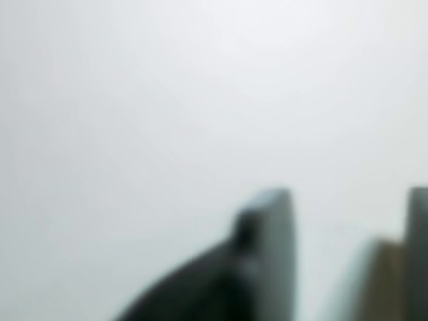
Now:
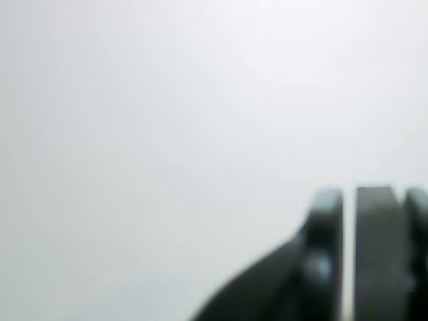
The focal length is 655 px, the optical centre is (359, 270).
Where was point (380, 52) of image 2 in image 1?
out of view
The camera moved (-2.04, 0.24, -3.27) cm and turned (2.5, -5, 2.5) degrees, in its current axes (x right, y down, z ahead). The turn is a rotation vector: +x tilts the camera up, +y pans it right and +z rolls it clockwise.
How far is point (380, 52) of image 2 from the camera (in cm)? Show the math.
In image 1: out of view, so can't triangulate
Depth ≈ 16.0 cm
